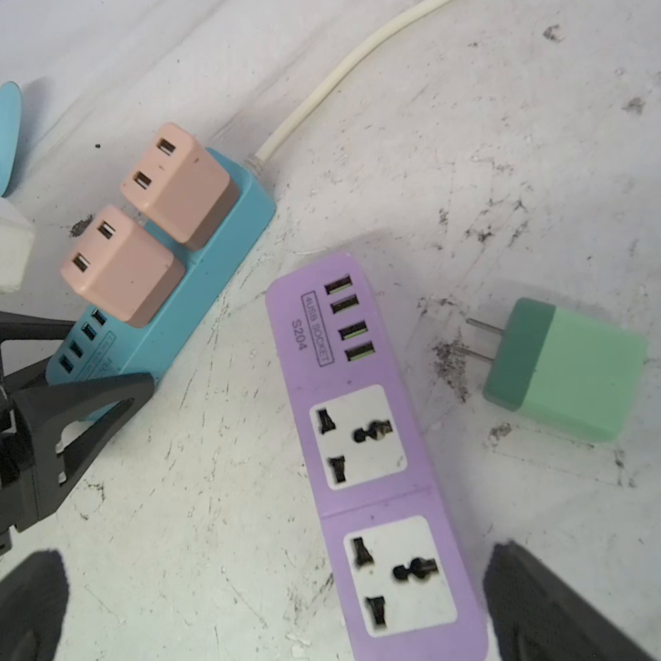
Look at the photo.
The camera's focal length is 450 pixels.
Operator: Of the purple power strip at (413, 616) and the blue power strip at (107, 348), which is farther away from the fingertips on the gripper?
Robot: The blue power strip
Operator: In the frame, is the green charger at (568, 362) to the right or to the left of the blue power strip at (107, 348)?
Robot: Right
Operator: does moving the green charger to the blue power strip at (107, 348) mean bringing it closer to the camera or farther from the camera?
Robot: Farther
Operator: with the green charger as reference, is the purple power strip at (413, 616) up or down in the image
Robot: Down
